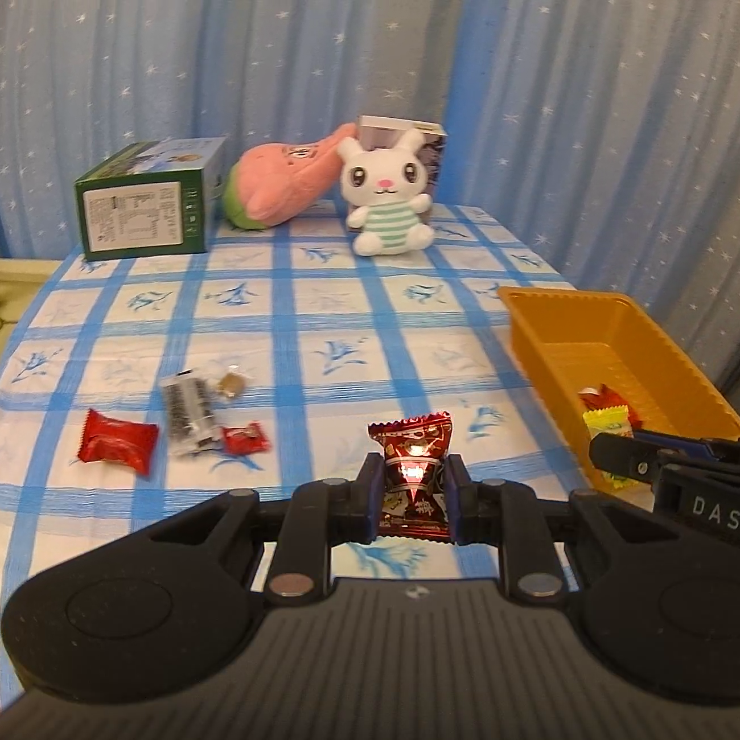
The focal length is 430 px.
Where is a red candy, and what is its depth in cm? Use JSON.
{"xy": [112, 440], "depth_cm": 26.5}
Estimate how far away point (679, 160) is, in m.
0.83
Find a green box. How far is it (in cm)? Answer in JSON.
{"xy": [147, 201], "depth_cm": 47.4}
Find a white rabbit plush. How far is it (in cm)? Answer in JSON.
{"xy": [381, 181], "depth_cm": 56.1}
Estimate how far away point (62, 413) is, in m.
0.30
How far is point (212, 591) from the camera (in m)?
0.05
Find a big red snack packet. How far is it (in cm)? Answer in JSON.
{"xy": [416, 445], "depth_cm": 15.6}
